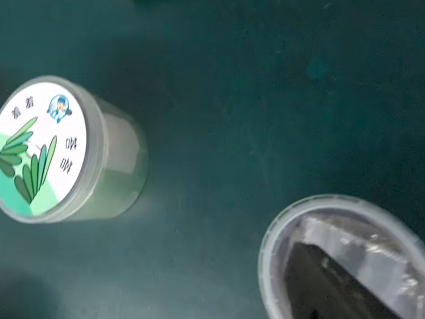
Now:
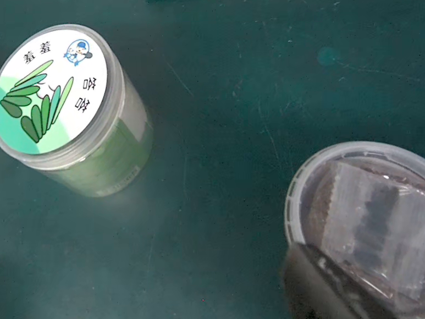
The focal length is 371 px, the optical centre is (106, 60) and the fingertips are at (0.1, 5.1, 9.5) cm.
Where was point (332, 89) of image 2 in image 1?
[321, 105]
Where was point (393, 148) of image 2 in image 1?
[364, 204]
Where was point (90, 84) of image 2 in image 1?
[72, 144]
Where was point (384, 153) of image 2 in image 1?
[354, 210]
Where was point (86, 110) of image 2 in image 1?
[70, 171]
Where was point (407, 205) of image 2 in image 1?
[374, 262]
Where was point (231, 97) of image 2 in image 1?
[221, 115]
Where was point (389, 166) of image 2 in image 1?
[358, 224]
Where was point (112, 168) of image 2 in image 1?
[107, 205]
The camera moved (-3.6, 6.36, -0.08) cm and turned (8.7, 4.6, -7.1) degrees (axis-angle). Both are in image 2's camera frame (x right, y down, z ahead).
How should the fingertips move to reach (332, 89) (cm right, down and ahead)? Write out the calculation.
In image 1: (321, 105)
Lens distortion: small
Without the rotation = (321, 105) rotated by (-8.7, -4.6, 7.1) degrees = (279, 185)
Parallax in y = 185 - 89 = 96 px
Pixels from centre = 185 - 60 = 125 px
Depth = (focal length × move down - pixels from centre × move ahead) / parallax = (371 × 6.36 - 125 × (-0.08)) / 96 = (2359.56 - (-10)) / 96 = 2369.56 / 96 = 24.7 cm
Right of the camera = (x - centre x) × depth / focal length = (332 - 106) × 24.7 / 371 = 15.0 cm
Down from the camera = (y - centre y) × depth / focal length = (89 - 60) × 24.7 / 371 = 1.9 cm
From the fingertips = (right, down, depth) - fingertips = (15.0, 1.9, 24.7) - (0.1, 5.1, 9.5) = (14.9, -3.2, 15.2) cm
Between the fingers? no
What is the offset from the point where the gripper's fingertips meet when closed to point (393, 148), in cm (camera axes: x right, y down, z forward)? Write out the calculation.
In image 1: (364, 204)
Lens distortion: small
Without the rotation = (364, 204) rotated by (-8.7, -4.6, 7.1) degrees = (317, 295)
Parallax in y = 295 - 148 = 147 px
Pixels from centre = 295 - 60 = 235 px
Depth = (focal length × move down - pixels from centre × move ahead) / parallax = (371 × 6.36 - 235 × (-0.08)) / 147 = (2359.56 - (-18.8)) / 147 = 2378.36 / 147 = 16.2 cm
Right of the camera ≈ 12.5 cm
Down from the camera ≈ 3.6 cm
From the fingertips = (right, down, depth) - fingertips = (12.5, 3.6, 16.2) - (0.1, 5.1, 9.5) = (12.4, -1.5, 6.7) cm
Between the fingers? no
